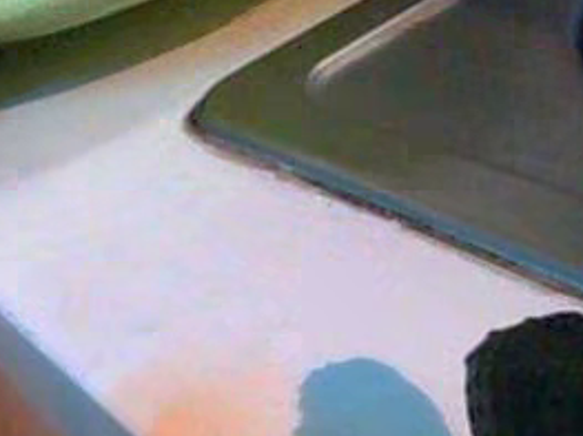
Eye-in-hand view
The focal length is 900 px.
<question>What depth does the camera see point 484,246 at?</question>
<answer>16.1 cm</answer>
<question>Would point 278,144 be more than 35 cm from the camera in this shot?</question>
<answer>nope</answer>
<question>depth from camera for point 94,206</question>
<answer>20.3 cm</answer>
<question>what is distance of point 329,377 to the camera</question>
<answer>14.7 cm</answer>
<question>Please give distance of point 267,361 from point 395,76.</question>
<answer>9.1 cm</answer>
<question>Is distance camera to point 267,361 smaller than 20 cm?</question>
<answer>yep</answer>
